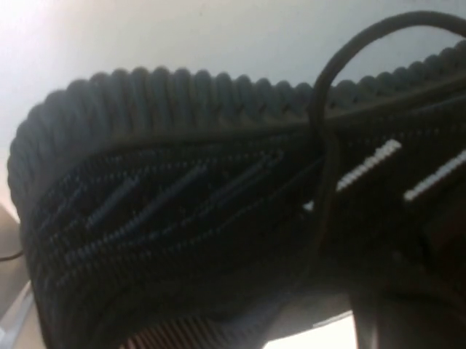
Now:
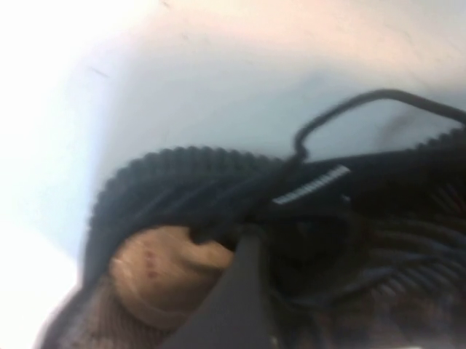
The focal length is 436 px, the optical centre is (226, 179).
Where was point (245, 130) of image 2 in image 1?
out of view
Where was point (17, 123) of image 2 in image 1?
out of view
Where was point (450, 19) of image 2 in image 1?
out of view
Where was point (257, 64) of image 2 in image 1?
out of view
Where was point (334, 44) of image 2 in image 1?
out of view
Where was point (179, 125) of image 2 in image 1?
out of view
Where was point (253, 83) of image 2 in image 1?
out of view
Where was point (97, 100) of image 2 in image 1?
out of view
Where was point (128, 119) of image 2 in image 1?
out of view
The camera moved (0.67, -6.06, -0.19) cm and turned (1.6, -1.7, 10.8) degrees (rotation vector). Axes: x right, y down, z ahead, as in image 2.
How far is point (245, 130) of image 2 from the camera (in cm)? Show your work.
Match in image 1: out of view, so can't triangulate
Estimated depth ≈ 19.7 cm
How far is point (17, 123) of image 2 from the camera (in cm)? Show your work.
Match in image 1: out of view, so can't triangulate
Estimated depth ≈ 21.1 cm
